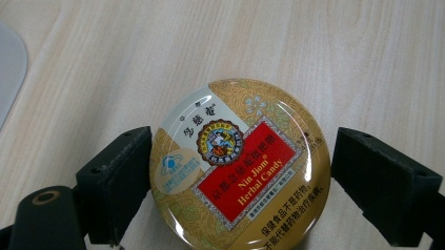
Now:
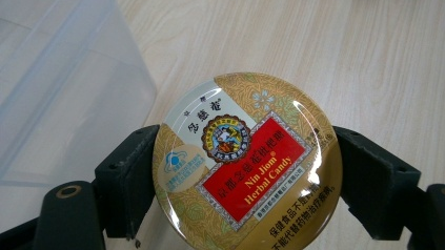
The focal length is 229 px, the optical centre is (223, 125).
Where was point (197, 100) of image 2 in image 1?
moved
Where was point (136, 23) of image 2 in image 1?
out of view
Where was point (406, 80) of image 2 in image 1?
[392, 15]
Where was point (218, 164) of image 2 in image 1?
moved
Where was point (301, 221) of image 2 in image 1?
moved
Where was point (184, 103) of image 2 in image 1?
moved
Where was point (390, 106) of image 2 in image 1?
[372, 53]
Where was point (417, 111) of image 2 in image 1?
[407, 57]
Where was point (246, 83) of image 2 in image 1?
moved
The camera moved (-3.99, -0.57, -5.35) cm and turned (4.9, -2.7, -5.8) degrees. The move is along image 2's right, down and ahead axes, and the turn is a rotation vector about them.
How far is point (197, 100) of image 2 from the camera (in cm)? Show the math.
Same point in image 1: it moved, so can't triangulate
Depth: about 8.4 cm
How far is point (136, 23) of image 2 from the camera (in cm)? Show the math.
Same point in image 1: out of view, so can't triangulate
Depth: about 19.7 cm
